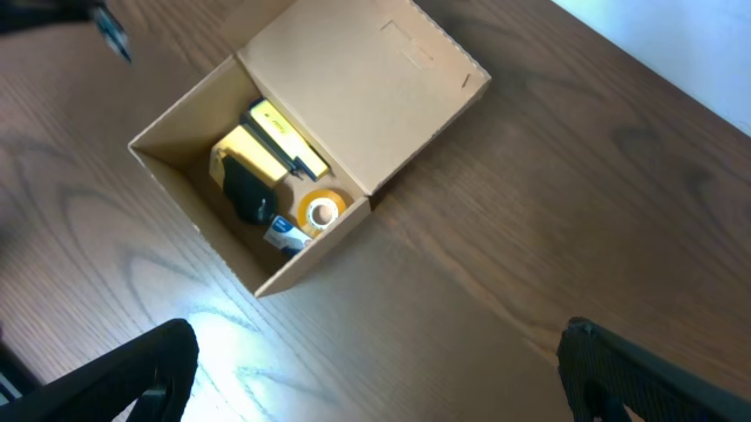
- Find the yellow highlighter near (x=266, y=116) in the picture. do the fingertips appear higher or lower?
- The fingertips are lower in the picture.
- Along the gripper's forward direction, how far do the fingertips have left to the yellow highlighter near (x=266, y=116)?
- 352 millimeters or so.
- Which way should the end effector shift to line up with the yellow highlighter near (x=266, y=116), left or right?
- left
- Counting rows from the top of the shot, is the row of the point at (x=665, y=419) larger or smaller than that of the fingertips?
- The row number is larger for the point at (x=665, y=419).
